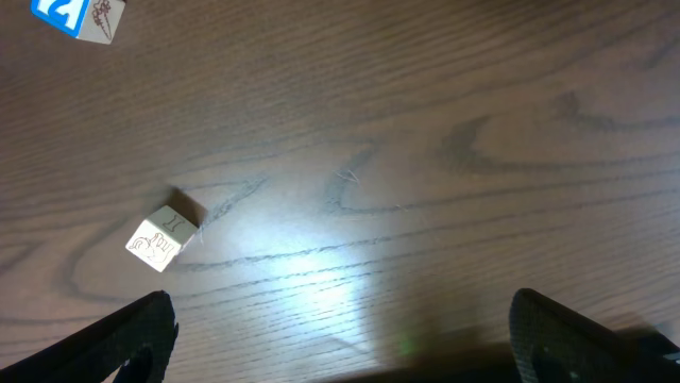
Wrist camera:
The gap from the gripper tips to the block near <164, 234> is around 18.3 centimeters.
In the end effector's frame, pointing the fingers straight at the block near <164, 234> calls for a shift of 11.9 centimeters to the left and 5.4 centimeters down.
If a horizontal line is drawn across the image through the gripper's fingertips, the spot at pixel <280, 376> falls below it.
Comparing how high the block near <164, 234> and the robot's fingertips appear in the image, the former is higher.
